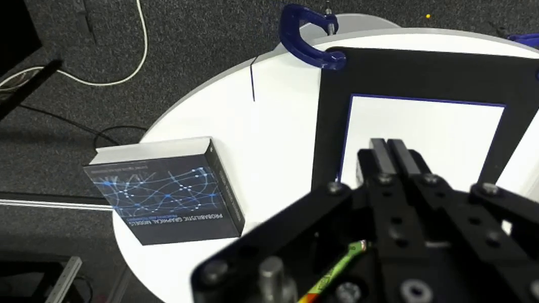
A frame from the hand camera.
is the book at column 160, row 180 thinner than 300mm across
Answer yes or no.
Yes.

